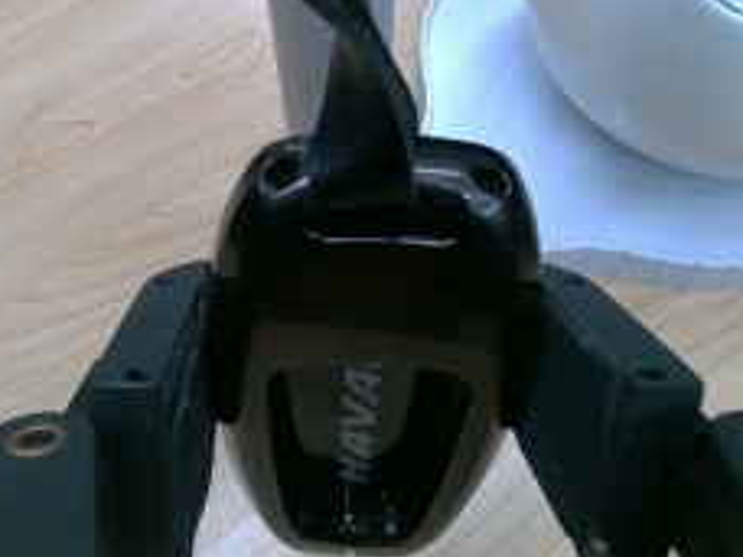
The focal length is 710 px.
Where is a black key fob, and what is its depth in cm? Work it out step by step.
Location: (373, 301)
Opposite edges: (210, 345), (536, 345)
Apparent span = 536 − 210 = 326 px
True span ≈ 4.3 cm
Depth = focal length × true span / apparent span = 710 × 4.3 / 326 = 9.4 cm
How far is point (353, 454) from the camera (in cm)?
10.8
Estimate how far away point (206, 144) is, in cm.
25.6
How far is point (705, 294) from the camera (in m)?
0.215
